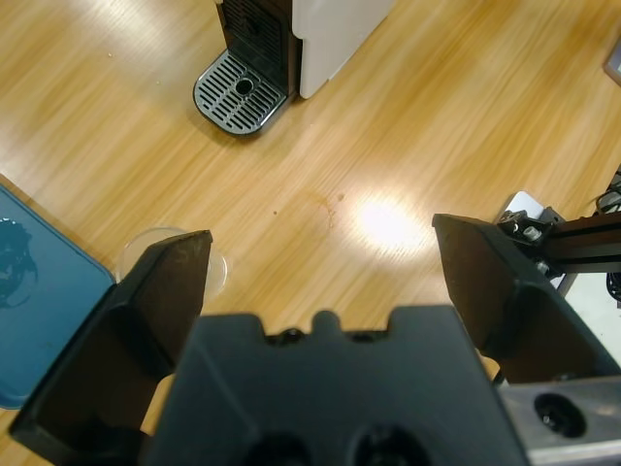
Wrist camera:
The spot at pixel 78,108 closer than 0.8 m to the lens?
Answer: Yes
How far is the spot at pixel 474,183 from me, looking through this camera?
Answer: 0.360 m
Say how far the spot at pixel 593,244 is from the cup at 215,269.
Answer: 0.369 m
